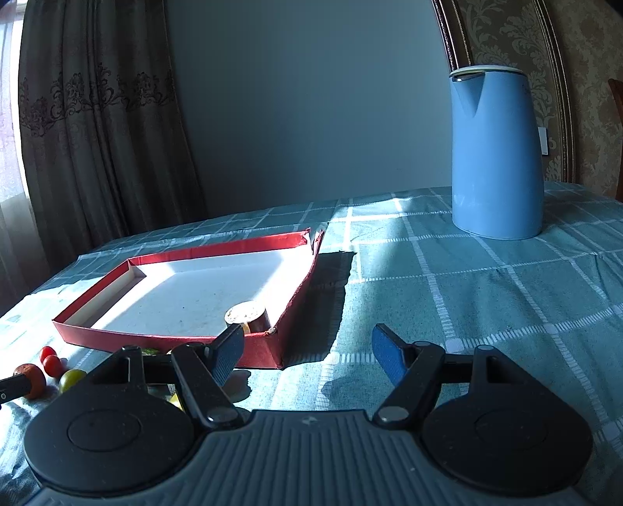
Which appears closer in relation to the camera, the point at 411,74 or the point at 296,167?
the point at 411,74

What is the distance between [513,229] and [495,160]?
9.5 centimetres

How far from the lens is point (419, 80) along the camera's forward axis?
82.8 cm

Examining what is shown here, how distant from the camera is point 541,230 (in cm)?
31.9

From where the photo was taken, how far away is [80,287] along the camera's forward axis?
1.465 ft

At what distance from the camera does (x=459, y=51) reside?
0.638m

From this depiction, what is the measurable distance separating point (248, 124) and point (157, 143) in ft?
1.487

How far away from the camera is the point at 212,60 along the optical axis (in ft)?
3.578

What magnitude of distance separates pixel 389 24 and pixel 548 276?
1.024 metres

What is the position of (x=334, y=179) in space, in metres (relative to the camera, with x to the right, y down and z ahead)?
(0.107, -0.318, 1.137)

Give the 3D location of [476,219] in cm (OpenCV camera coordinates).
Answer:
(23.0, -5.4, 34.9)

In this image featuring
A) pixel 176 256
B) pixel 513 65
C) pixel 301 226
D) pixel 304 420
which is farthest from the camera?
pixel 513 65

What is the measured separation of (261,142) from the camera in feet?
3.890

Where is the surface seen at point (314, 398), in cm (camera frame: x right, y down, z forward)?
(0.4, 9.1, 17.4)

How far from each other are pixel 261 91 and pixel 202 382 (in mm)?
1271

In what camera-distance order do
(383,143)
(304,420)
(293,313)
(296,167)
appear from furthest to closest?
(296,167) → (383,143) → (293,313) → (304,420)

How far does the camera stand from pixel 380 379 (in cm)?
17.8

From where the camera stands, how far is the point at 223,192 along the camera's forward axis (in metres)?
1.373

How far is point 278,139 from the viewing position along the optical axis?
1153 mm

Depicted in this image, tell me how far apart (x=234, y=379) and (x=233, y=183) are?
1249 mm

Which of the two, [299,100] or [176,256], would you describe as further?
[299,100]

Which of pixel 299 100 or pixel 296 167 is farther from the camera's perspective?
pixel 296 167

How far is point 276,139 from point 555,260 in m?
1.121
